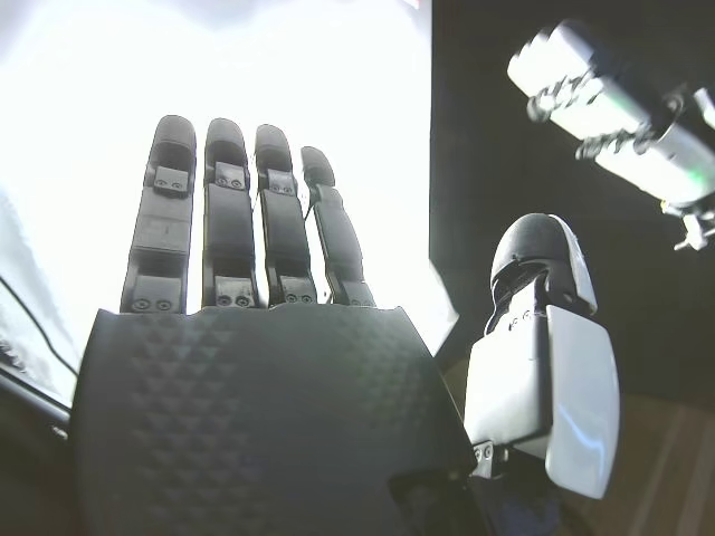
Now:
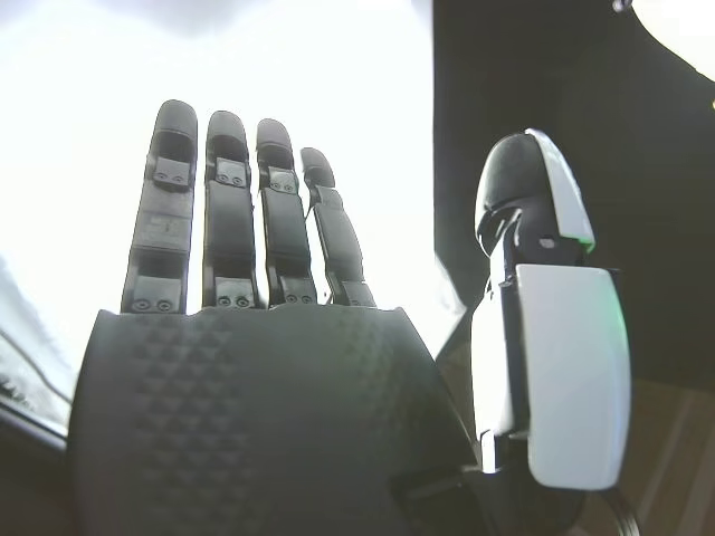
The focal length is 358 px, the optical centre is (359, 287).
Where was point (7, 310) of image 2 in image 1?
[18, 276]
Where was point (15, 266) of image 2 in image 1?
[31, 232]
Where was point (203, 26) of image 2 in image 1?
[226, 25]
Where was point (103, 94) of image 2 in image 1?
[130, 77]
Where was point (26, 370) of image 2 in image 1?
[29, 338]
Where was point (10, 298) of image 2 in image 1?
[22, 264]
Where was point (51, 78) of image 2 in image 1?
[85, 58]
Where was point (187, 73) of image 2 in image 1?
[208, 65]
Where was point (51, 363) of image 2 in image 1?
[55, 334]
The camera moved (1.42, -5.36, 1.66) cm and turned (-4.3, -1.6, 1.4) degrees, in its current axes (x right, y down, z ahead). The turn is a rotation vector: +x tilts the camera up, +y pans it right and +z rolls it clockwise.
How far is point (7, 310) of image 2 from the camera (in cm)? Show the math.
Match in image 1: (18, 276)
Lens distortion: too large to triangulate
Depth ~ 34.3 cm
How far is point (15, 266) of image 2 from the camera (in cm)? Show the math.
Match in image 1: (31, 232)
Lens distortion: too large to triangulate
Depth ~ 33.6 cm
